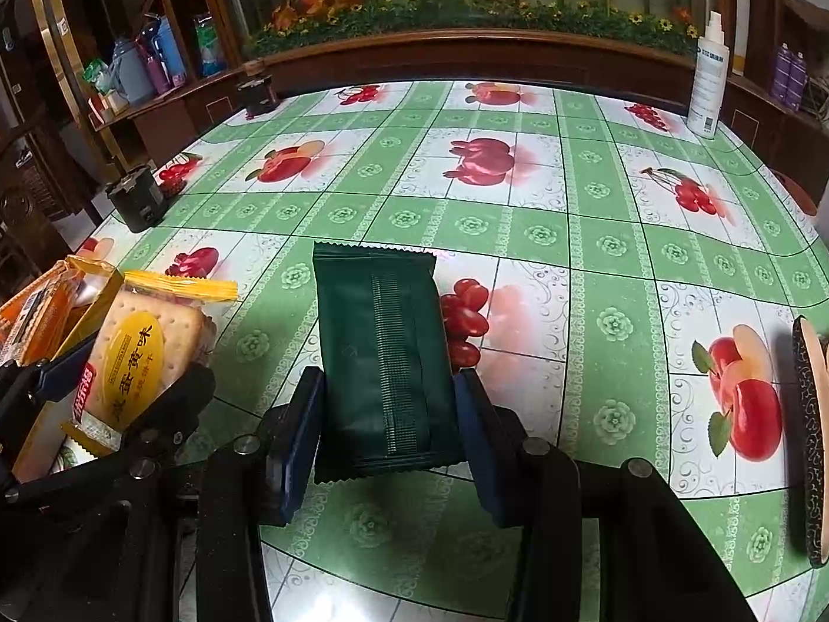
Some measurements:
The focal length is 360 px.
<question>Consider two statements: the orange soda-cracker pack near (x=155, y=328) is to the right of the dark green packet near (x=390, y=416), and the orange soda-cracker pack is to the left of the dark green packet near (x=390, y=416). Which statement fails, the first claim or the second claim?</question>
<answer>The first claim.</answer>
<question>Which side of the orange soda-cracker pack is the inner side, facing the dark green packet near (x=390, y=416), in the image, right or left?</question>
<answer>Right.</answer>
